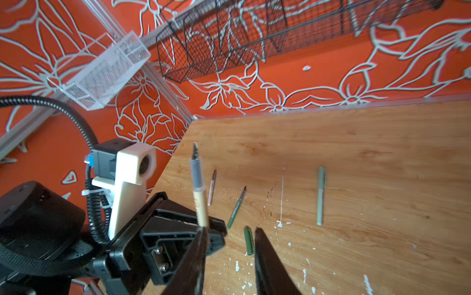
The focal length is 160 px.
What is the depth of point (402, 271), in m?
0.28
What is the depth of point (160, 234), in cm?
15.8
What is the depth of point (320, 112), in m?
0.55
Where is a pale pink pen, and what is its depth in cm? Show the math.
Location: (213, 179)
Endpoints: (209, 205), (214, 169)
Size in pixels = sqrt((214 - 209)**2 + (205 - 169)**2) = 36 px
Real size ~ 12.4 cm
Distance = focal length * real size / size in pixels = 160 * 12.4 / 36 = 55.1 cm
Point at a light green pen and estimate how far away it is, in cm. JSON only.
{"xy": [321, 180], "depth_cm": 41.2}
